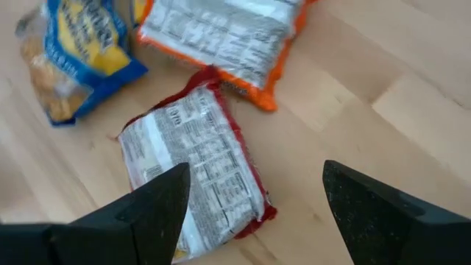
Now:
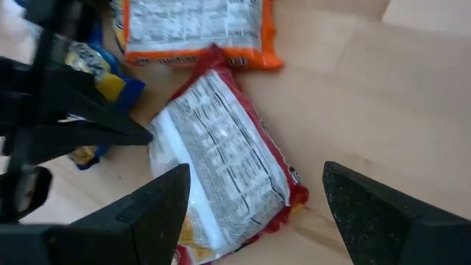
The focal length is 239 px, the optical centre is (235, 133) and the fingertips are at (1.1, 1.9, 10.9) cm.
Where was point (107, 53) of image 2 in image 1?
[118, 18]
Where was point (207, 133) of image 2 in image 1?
[195, 149]
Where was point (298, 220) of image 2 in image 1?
[246, 243]
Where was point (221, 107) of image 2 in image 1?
[211, 127]
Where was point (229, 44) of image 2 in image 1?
[238, 74]
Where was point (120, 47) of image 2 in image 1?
[132, 17]
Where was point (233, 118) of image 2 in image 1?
[223, 141]
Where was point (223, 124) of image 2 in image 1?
[212, 143]
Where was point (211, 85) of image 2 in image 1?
[204, 103]
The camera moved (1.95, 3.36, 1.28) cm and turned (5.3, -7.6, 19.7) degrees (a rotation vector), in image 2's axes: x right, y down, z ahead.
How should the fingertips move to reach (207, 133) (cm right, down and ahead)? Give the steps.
In image 1: (195, 149)
Lens distortion: small
Without the rotation = (195, 149) rotated by (-5.3, 7.6, -19.7) degrees = (238, 178)
Disparity in y = 178 - 133 = 45 px
Pixels from centre = 178 - 133 = 45 px
Depth = (focal length * move down - pixels from centre * move ahead) / disparity = (239 * 3.36 - 45 * 1.28) / 45 = (803.04 - 57.6) / 45 = 745.44 / 45 = 16.6 cm
Right of the camera = (x - centre x) * depth / focal length = (207 - 235) * 16.6 / 239 = -1.9 cm
Down from the camera = (y - centre y) * depth / focal length = (133 - 133) * 16.6 / 239 = 0.0 cm
From the fingertips = (right, down, depth) - fingertips = (-1.9, 0.0, 16.6) - (1.1, 1.9, 10.9) = (-3.0, -1.9, 5.7) cm
Between the fingers? no
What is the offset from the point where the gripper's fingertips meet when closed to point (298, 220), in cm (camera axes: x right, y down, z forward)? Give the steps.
In image 1: (246, 243)
Lens distortion: small
Without the rotation = (246, 243) rotated by (-5.3, 7.6, -19.7) degrees = (322, 257)
Disparity in y = 257 - 220 = 37 px
Pixels from centre = 257 - 133 = 124 px
Depth = (focal length * move down - pixels from centre * move ahead) / disparity = (239 * 3.36 - 124 * 1.28) / 37 = (803.04 - 158.72) / 37 = 644.32 / 37 = 17.4 cm
Right of the camera = (x - centre x) * depth / focal length = (298 - 235) * 17.4 / 239 = 4.6 cm
Down from the camera = (y - centre y) * depth / focal length = (220 - 133) * 17.4 / 239 = 6.3 cm
From the fingertips = (right, down, depth) - fingertips = (4.6, 6.3, 17.4) - (1.1, 1.9, 10.9) = (3.5, 4.4, 6.5) cm
Between the fingers? no
